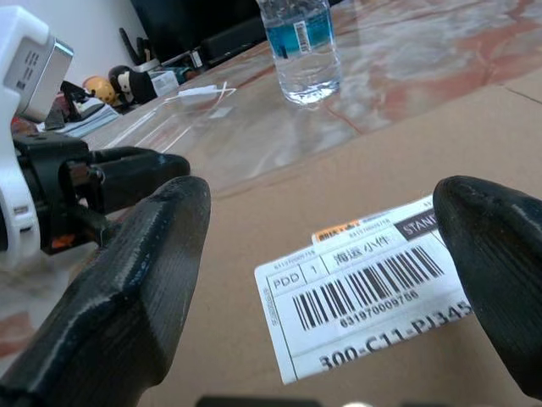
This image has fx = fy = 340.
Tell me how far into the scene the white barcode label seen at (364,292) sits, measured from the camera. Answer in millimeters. 113
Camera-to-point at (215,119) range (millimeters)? 328
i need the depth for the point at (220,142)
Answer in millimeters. 277
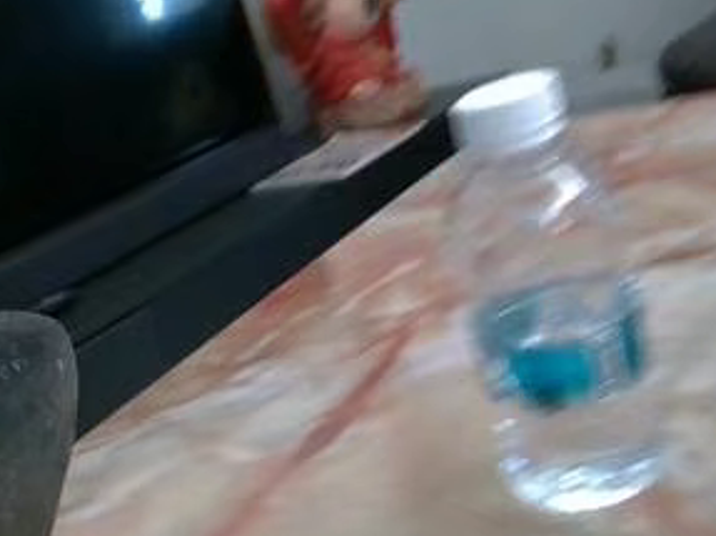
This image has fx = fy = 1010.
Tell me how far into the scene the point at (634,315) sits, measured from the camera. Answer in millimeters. 312
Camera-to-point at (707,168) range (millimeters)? 618
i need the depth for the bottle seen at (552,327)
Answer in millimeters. 302
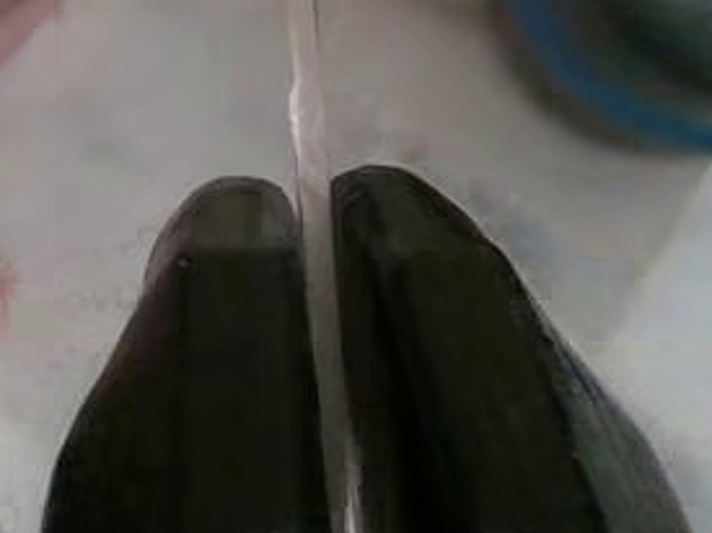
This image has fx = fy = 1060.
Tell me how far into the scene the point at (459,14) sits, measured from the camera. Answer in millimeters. 740
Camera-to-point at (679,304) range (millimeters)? 693
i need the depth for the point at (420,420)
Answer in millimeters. 66
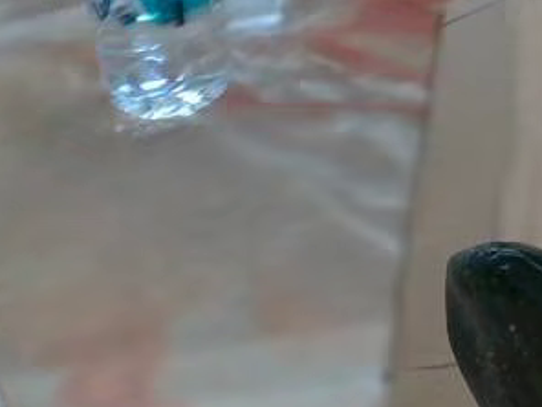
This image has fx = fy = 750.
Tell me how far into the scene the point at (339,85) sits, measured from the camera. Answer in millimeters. 300
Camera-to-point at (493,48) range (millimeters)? 289
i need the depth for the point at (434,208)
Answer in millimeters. 226
